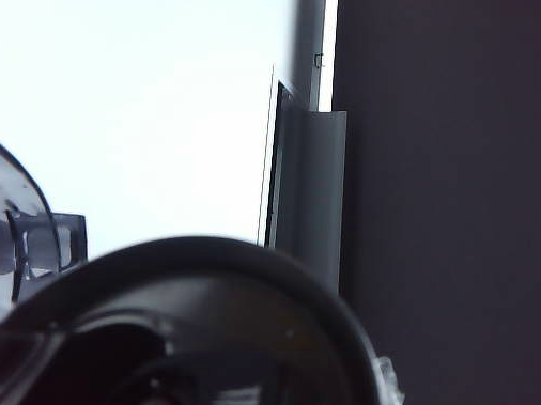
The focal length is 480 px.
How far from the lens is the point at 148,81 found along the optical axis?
32.1 centimetres

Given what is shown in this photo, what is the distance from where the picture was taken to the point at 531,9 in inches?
21.47

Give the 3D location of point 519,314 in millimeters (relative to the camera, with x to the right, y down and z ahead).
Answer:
(243, 110, 485)

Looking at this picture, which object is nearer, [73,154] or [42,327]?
[42,327]

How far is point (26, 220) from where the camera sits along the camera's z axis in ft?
0.441

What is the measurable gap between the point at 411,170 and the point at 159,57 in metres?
0.335

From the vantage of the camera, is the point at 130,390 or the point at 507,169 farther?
the point at 507,169

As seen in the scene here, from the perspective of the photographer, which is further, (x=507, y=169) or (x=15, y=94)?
(x=507, y=169)

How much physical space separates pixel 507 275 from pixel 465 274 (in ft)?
0.127

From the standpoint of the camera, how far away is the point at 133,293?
7.3 centimetres

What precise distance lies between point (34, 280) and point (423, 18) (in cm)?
58.4

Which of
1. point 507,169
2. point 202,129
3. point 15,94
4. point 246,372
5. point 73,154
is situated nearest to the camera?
point 246,372

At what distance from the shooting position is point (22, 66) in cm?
23.3

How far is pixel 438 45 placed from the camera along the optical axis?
0.581 meters

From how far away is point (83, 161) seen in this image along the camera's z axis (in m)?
0.269

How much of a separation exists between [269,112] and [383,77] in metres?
0.181

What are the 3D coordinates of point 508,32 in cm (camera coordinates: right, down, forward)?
(27.0, -19.3, 55.0)

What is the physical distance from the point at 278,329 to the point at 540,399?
1.630 ft

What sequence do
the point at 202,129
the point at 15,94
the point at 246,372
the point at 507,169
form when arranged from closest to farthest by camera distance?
the point at 246,372, the point at 15,94, the point at 202,129, the point at 507,169

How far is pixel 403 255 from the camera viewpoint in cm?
54.3

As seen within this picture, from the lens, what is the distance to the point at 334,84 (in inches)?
24.86

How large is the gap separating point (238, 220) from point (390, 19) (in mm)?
354

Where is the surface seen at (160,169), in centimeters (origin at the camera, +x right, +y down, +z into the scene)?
(-7.6, -2.3, 33.5)
